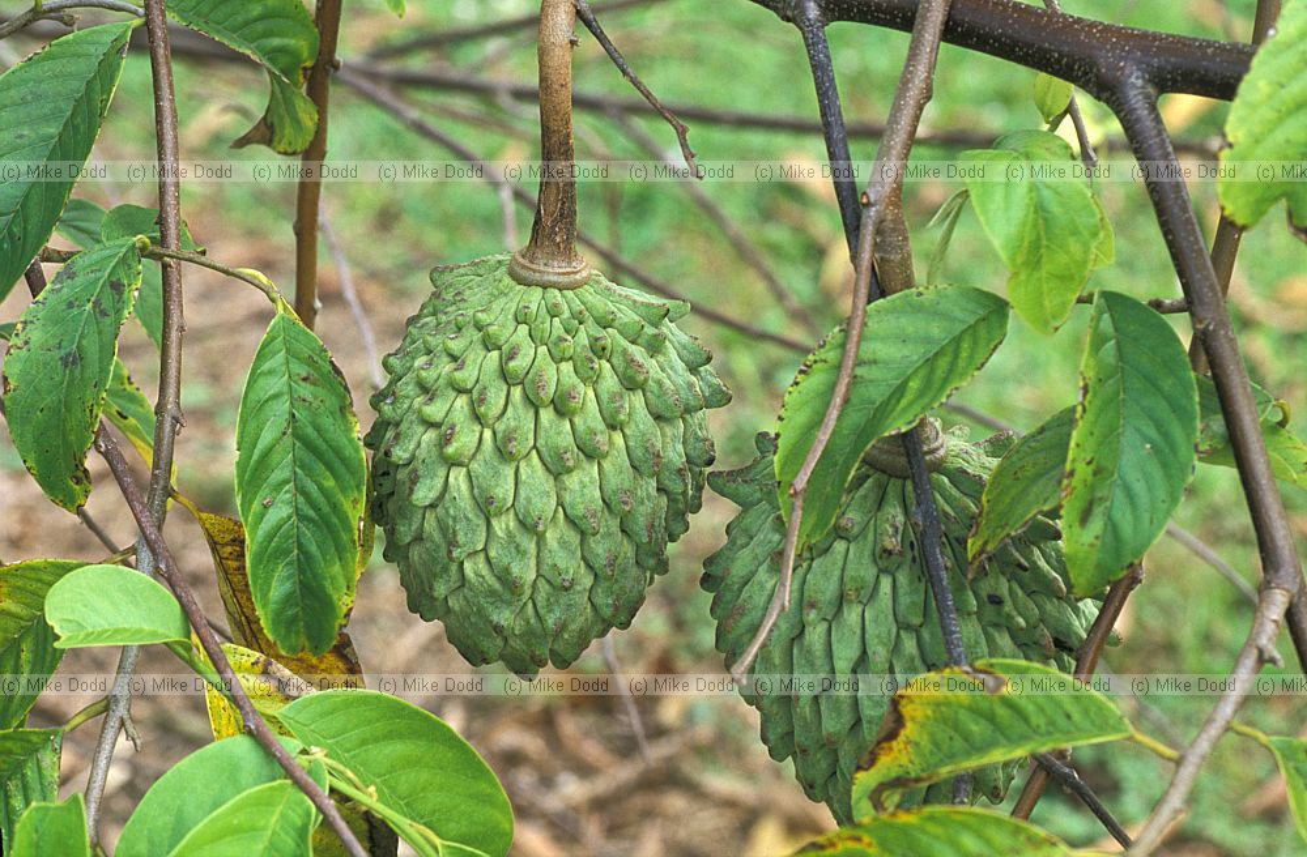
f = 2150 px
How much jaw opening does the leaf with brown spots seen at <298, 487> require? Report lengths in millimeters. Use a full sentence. Measured across, the leaf with brown spots seen at <298, 487> comes to 38 millimeters.
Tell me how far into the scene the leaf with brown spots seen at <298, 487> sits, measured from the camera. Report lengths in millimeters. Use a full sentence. The leaf with brown spots seen at <298, 487> has a depth from the camera of 657 millimeters.
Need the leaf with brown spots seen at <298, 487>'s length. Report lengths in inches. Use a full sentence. The longest visible dimension of the leaf with brown spots seen at <298, 487> is 4.1 inches.
